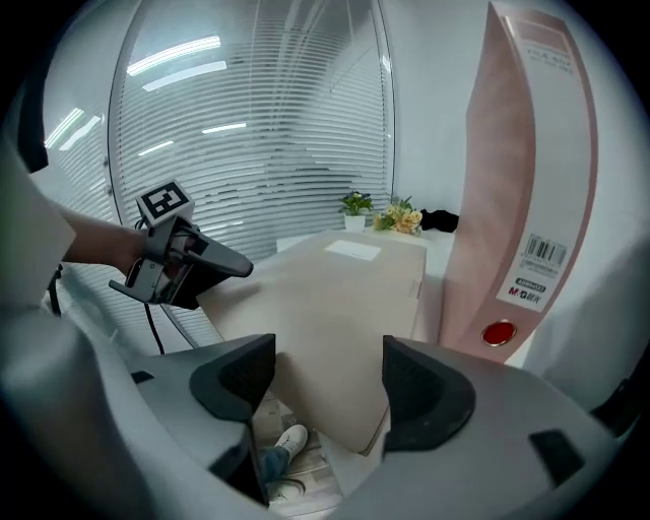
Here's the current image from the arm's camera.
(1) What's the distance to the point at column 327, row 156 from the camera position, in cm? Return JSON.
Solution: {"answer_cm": 49.7}
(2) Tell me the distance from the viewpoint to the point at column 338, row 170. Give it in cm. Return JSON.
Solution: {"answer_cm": 53.1}
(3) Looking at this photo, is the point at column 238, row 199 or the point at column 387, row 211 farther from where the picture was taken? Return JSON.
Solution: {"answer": "point at column 387, row 211"}
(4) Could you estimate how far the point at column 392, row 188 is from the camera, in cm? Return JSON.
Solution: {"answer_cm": 59.6}
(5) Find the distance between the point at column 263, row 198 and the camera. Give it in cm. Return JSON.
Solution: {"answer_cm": 48.0}
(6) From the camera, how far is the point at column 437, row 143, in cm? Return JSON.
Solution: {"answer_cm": 54.8}
